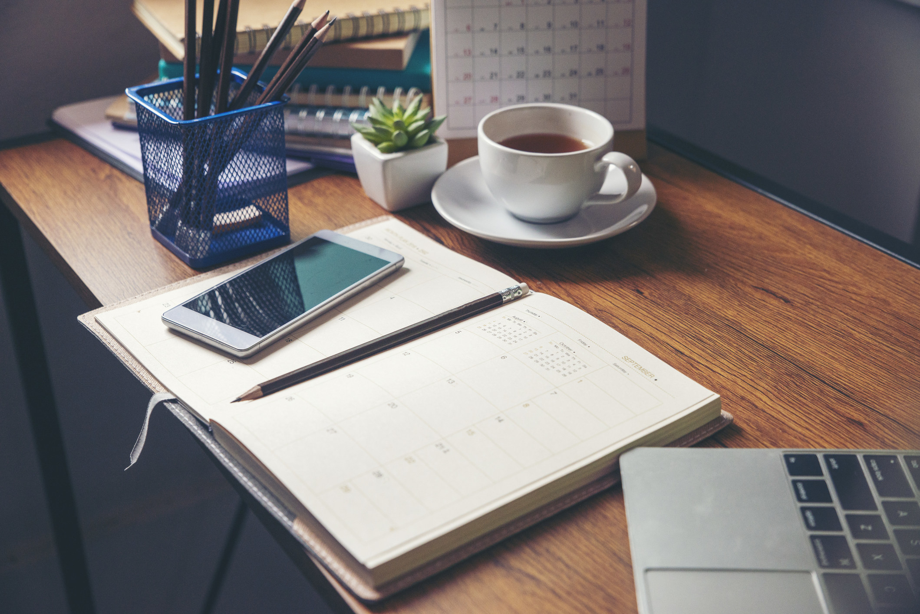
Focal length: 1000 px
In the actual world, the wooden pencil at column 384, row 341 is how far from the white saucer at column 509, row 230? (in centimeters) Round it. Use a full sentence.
Going straight from the wooden pencil at column 384, row 341 to the white saucer at column 509, row 230 covers 15 centimeters.

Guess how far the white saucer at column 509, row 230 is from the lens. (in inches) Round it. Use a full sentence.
The camera is separated from the white saucer at column 509, row 230 by 26 inches.

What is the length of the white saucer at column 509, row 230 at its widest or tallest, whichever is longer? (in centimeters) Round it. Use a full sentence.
A ruler laid along the white saucer at column 509, row 230 would read about 14 centimeters.

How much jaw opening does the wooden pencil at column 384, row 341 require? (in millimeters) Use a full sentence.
In reality, the wooden pencil at column 384, row 341 is 6 millimeters wide.

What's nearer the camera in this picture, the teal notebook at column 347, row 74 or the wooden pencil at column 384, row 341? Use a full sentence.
Of the two, the teal notebook at column 347, row 74 and the wooden pencil at column 384, row 341, the one nearest the camera is the wooden pencil.

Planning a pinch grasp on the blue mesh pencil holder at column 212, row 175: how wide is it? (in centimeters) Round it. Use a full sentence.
To fit around the blue mesh pencil holder at column 212, row 175, the fingers should spread 9 centimeters.

